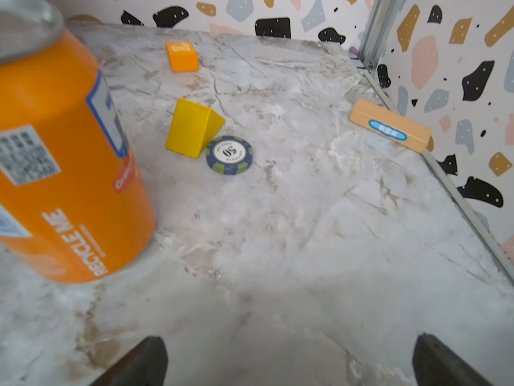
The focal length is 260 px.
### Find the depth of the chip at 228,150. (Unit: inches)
Its depth is about 9.0 inches.

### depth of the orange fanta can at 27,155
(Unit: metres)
Looks like 0.086 metres.

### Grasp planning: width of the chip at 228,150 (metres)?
Around 0.039 metres, I'd say.

